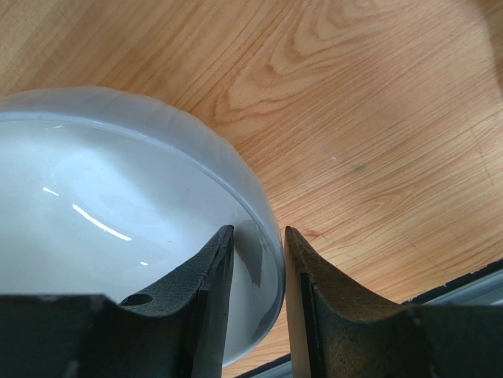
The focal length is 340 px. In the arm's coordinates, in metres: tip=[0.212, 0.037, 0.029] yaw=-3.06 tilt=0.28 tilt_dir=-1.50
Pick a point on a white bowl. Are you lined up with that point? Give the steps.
White bowl: at (85, 185)
Where the gripper would land: (259, 203)
Offset right in the image: about -0.079 m
Offset up in the image: about 0.015 m
Image right, in the arm's axes = (cos(yaw), sin(yaw)) = (cos(-3.06), sin(-3.06)) = (-0.997, -0.082)
Image up, in the arm's axes = (-sin(yaw), cos(yaw)) = (0.082, -0.997)
Move = offset right * image right + offset up * image up = -0.079 * (-0.997, -0.082) + 0.015 * (0.082, -0.997) = (0.080, -0.008) m
New position = tip + move = (0.212, 0.037) + (0.080, -0.008) = (0.292, 0.029) m
Length of the move = sqrt(0.080^2 + (-0.008)^2) = 0.080 m
Lined up (within 0.02 m)? 0.080 >= 0.02, so no
